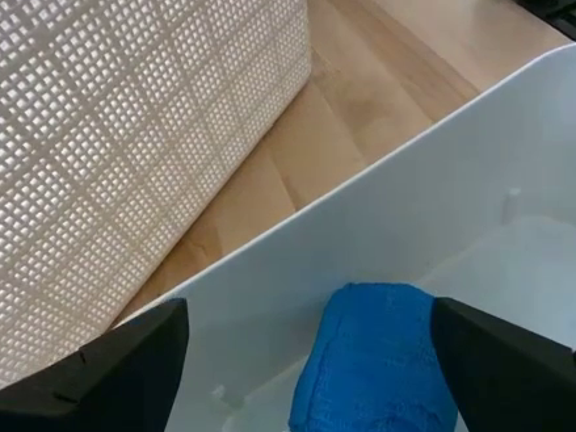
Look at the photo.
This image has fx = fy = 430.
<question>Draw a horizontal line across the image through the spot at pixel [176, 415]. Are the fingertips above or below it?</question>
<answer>above</answer>
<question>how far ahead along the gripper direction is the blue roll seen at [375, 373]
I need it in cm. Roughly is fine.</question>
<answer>about 1 centimetre</answer>
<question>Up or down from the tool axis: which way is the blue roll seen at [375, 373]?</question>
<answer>down</answer>
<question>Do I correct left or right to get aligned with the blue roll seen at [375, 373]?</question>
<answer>right</answer>
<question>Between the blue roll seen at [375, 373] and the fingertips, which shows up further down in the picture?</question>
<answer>the blue roll seen at [375, 373]</answer>
